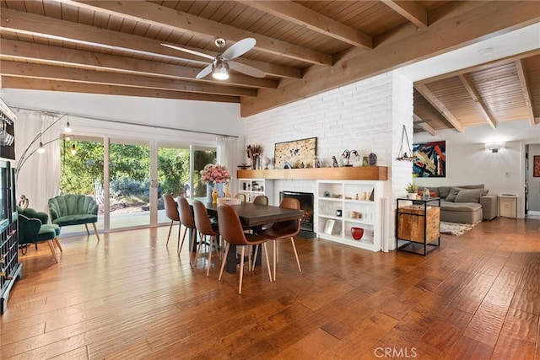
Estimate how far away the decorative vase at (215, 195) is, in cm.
387.4
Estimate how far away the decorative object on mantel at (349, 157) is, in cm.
434.8
